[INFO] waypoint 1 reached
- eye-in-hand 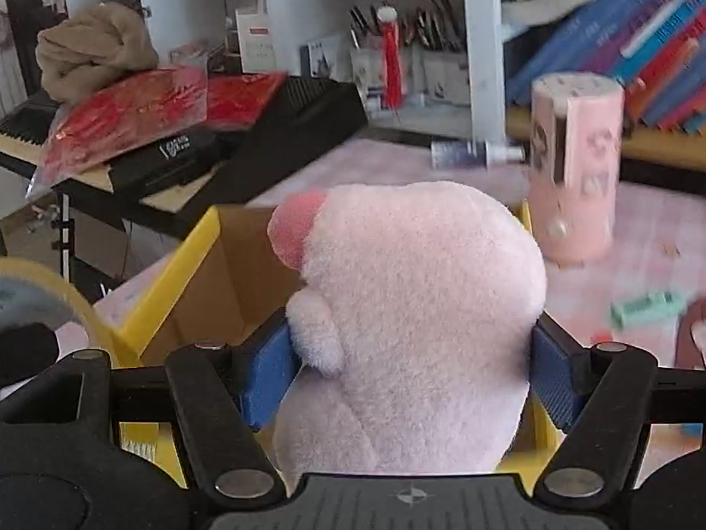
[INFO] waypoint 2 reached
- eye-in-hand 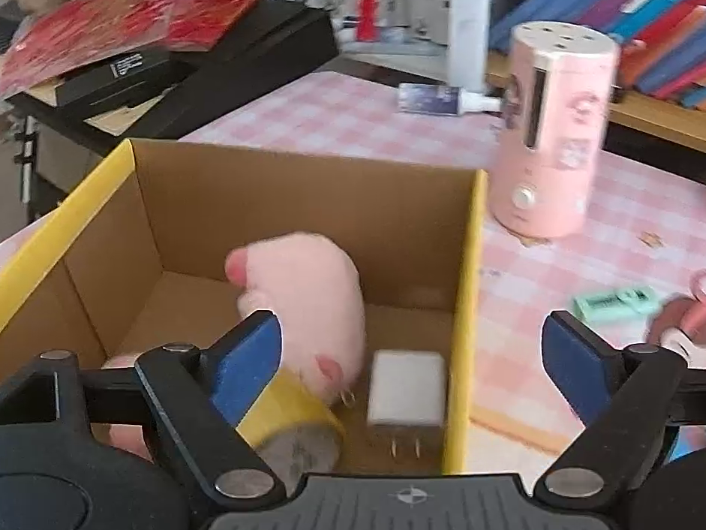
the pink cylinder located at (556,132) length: 0.175m
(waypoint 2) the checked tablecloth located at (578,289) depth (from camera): 0.403m
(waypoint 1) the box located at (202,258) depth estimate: 0.383m
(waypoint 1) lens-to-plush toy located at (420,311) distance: 0.115m
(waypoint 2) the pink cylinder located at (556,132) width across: 0.078m
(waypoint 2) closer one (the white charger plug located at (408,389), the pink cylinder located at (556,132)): The white charger plug
